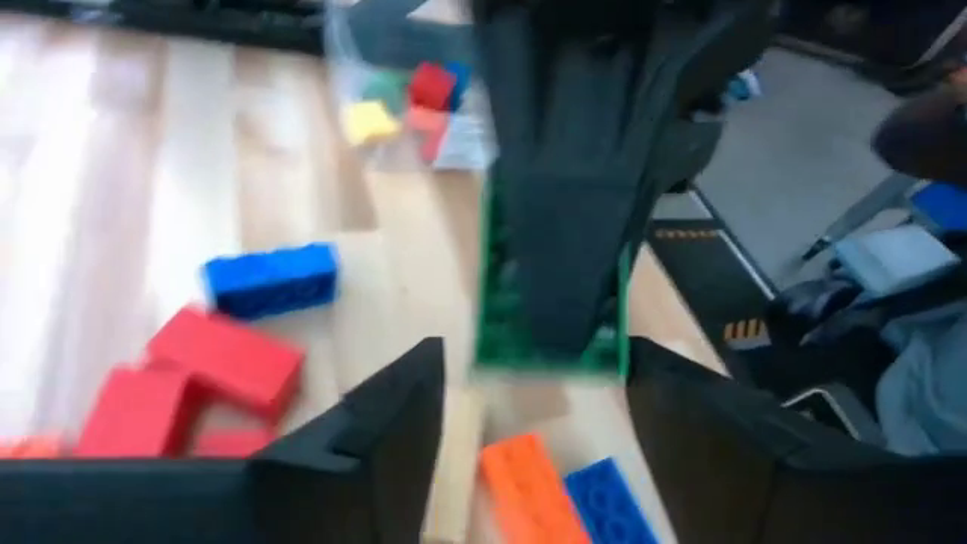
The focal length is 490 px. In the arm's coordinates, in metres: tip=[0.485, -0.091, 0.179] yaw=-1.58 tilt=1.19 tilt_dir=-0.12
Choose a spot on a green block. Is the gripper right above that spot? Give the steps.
Green block: pixel (508, 352)
Where the gripper would land: (533, 361)
Gap right in the image ≈ -0.007 m
Gap up in the image ≈ -0.003 m
Image right, in the arm's axes = (cos(yaw), sin(yaw)) = (cos(-1.58), sin(-1.58)) = (-0.009, -1.000)
Image up, in the arm's axes = (-sin(yaw), cos(yaw)) = (1.000, -0.009)
Move = gap right * image right + gap up * image up = -0.007 * (-0.009, -1.000) + (-0.003) * (1.000, -0.009) = (-0.003, 0.007) m
New position = tip + move = (0.485, -0.091) + (-0.003, 0.007) = (0.482, -0.084) m
Distance to move = sqrt((-0.003)^2 + 0.007^2) = 0.008 m
Lined up (within 0.02 m)? 0.008 < 0.02, so yes
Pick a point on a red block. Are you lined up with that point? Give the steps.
Red block: pixel (244, 363)
Where the gripper would land: (533, 361)
Gap right in the image ≈ -0.092 m
Gap up in the image ≈ 0.066 m
Image right, in the arm's axes = (cos(yaw), sin(yaw)) = (cos(-1.58), sin(-1.58)) = (-0.009, -1.000)
Image up, in the arm's axes = (-sin(yaw), cos(yaw)) = (1.000, -0.009)
Move = gap right * image right + gap up * image up = -0.092 * (-0.009, -1.000) + 0.066 * (1.000, -0.009) = (0.067, 0.091) m
New position = tip + move = (0.485, -0.091) + (0.067, 0.091) = (0.552, 0.000) m
Distance to move = sqrt(0.067^2 + 0.091^2) = 0.113 m
Lined up (within 0.02 m)? 0.113 >= 0.02, so no
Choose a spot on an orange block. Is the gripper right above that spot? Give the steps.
Orange block: pixel (538, 519)
Where the gripper would land: (533, 361)
Gap right in the image ≈ 0.054 m
Gap up in the image ≈ 0.022 m, ignoring height (the point only appears below the landing spot because of the viewpoint)
Image right, in the arm's axes = (cos(yaw), sin(yaw)) = (cos(-1.58), sin(-1.58)) = (-0.009, -1.000)
Image up, in the arm's axes = (-sin(yaw), cos(yaw)) = (1.000, -0.009)
Move = gap right * image right + gap up * image up = 0.054 * (-0.009, -1.000) + 0.022 * (1.000, -0.009) = (0.022, -0.054) m
New position = tip + move = (0.485, -0.091) + (0.022, -0.054) = (0.507, -0.145) m
Distance to move = sqrt(0.022^2 + (-0.054)^2) = 0.058 m
Lined up (within 0.02 m)? 0.058 >= 0.02, so no
